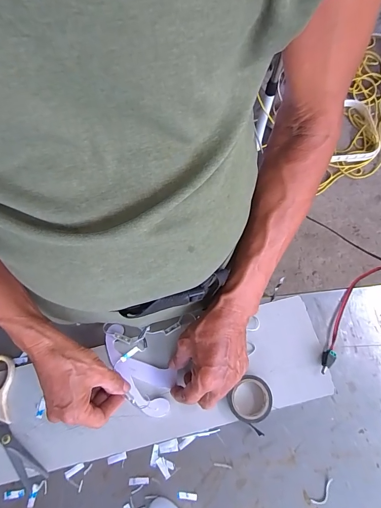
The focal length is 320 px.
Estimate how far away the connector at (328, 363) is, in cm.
43.4
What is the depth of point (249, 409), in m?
0.406
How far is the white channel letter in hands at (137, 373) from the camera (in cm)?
43.3
